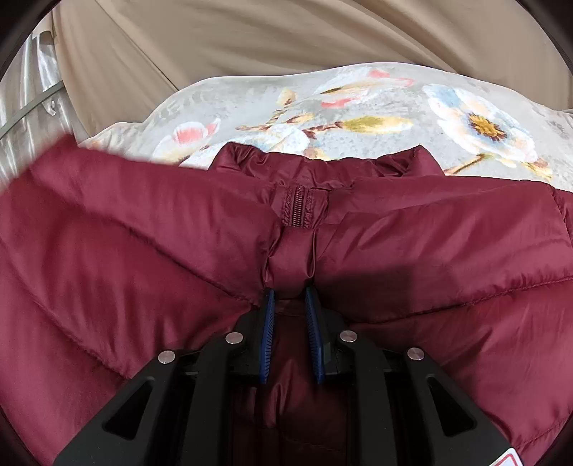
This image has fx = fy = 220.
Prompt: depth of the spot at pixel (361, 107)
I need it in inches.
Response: 8.7

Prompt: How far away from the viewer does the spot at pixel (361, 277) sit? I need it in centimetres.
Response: 9.6

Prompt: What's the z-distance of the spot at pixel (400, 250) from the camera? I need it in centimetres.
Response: 9.0

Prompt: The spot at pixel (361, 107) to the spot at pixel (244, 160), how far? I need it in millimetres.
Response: 161

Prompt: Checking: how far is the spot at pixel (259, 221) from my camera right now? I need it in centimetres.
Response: 11.8

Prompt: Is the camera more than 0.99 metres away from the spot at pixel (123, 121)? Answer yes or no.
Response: no

